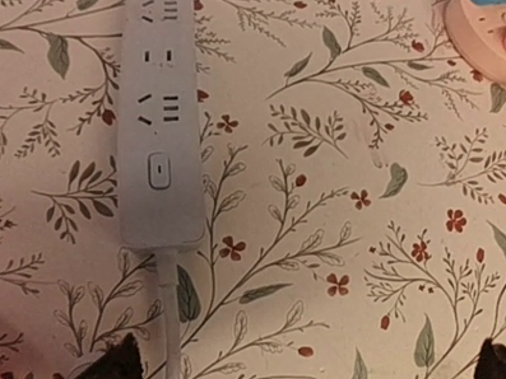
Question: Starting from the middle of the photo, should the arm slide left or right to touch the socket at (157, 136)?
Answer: Left.

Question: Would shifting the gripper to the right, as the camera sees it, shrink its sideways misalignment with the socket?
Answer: No.

